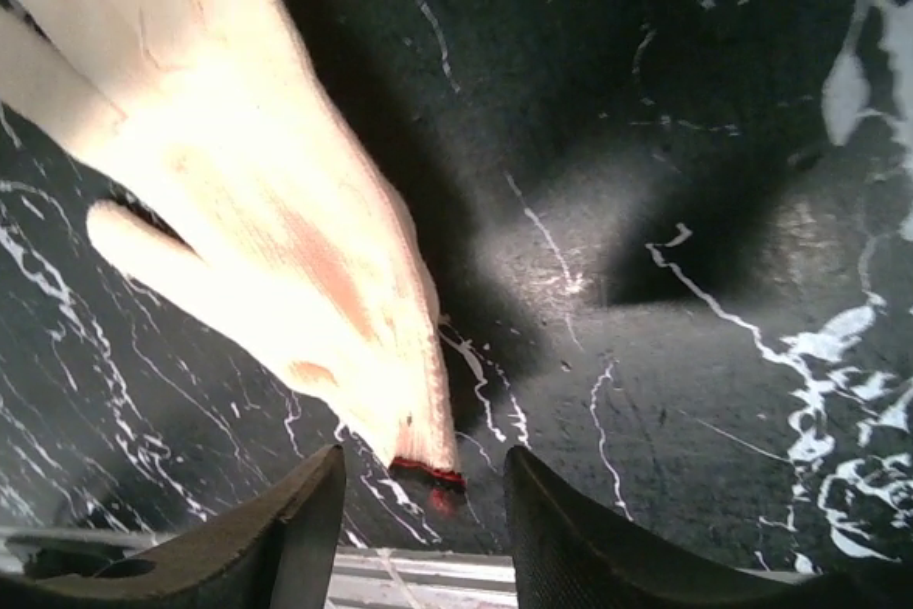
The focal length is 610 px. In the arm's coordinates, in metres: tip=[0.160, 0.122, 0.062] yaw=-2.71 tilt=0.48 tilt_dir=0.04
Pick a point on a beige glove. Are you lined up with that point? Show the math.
Beige glove: at (190, 100)
Where the gripper would land: (501, 345)
Offset right in the image ~ -0.095 m
Offset up in the image ~ 0.061 m
Image right, in the arm's axes = (cos(yaw), sin(yaw)) = (cos(-2.71), sin(-2.71)) = (-0.908, -0.418)
Image up, in the arm's axes = (-sin(yaw), cos(yaw)) = (0.418, -0.908)
Move = offset right * image right + offset up * image up = -0.095 * (-0.908, -0.418) + 0.061 * (0.418, -0.908) = (0.112, -0.016) m
Goal = tip + move = (0.160, 0.122) + (0.112, -0.016) = (0.272, 0.106) m
Length of the move = sqrt(0.112**2 + (-0.016)**2) = 0.113 m
Lined up (within 0.02 m)? 0.113 >= 0.02, so no
